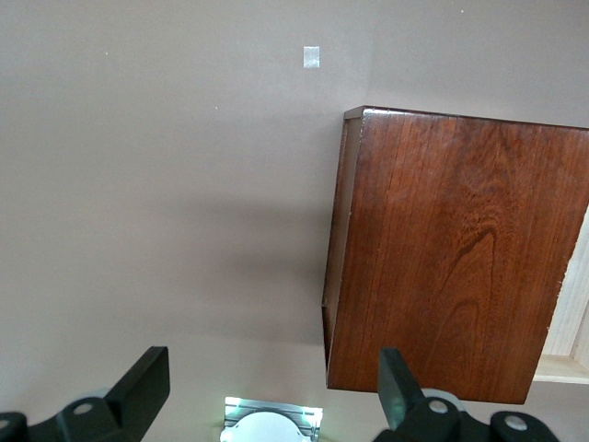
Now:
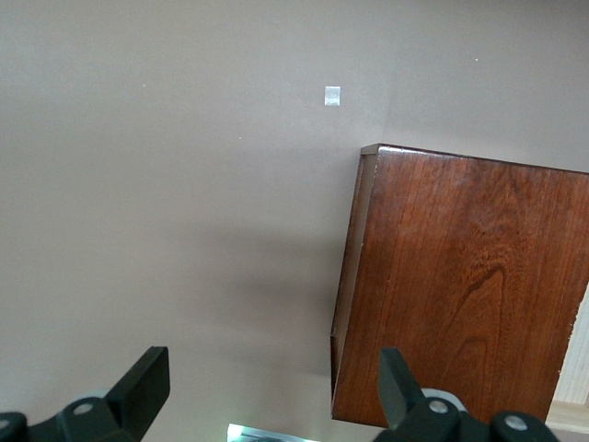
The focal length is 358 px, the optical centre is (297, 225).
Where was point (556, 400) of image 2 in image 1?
[543, 354]
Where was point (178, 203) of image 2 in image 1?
[155, 180]
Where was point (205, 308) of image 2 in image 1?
[193, 286]
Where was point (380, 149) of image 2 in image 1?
[365, 112]
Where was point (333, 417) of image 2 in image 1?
[329, 387]
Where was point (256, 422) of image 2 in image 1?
[252, 393]
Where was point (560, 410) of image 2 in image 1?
[547, 362]
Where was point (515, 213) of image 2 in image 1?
[506, 172]
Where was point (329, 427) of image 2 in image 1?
[324, 394]
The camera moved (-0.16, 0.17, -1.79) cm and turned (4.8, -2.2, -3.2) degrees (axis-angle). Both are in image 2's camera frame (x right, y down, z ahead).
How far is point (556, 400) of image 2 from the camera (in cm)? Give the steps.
Match in image 1: (543, 354)
Lens distortion: small
Corrected for the turn = (543, 354) rotated by (-4.8, 2.2, 3.2) degrees = (564, 408)
Parallax in x = 564 - 556 = 8 px, too small to triangulate
Depth ≈ 51.8 cm
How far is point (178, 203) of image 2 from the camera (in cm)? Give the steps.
Match in image 1: (155, 180)
Lens distortion: small
Corrected for the turn = (155, 180) rotated by (-4.8, 2.2, 3.2) degrees = (174, 203)
Parallax in x = 174 - 178 = -4 px, too small to triangulate
Depth ≈ 62.6 cm
